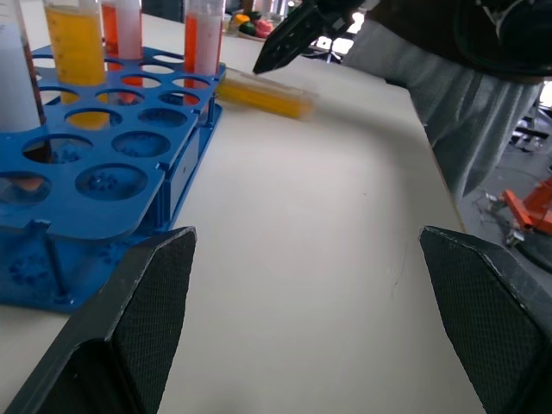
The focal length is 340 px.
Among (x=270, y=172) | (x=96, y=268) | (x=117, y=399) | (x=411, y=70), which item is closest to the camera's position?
(x=117, y=399)

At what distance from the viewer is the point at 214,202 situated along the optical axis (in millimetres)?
224

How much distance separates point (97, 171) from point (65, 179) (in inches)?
0.66

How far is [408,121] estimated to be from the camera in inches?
17.57

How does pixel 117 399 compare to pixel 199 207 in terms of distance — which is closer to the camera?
pixel 117 399

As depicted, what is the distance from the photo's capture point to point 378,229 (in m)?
0.236

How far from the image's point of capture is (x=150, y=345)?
6.8 cm

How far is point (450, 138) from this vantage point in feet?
2.555

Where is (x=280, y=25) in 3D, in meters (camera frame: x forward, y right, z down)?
(0.352, 0.004, -0.191)

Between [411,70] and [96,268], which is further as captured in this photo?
[411,70]

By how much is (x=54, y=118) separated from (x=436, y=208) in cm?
27.1

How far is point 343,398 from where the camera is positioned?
0.137m

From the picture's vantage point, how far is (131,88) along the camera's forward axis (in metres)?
0.230

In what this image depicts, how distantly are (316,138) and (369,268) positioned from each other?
0.173 m

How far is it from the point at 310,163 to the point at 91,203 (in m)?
0.195

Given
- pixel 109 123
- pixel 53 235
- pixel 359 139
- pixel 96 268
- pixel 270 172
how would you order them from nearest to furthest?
pixel 53 235 → pixel 96 268 → pixel 109 123 → pixel 270 172 → pixel 359 139

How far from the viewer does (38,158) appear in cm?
16.6

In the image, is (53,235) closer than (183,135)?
Yes

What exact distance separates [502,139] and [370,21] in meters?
0.402

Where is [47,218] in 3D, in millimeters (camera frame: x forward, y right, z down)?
(120, -82, 4)

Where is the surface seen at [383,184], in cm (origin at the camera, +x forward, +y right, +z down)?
(29.1, 9.1, -2.1)

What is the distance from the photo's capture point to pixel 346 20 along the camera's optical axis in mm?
339

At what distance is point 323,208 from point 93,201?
153 mm
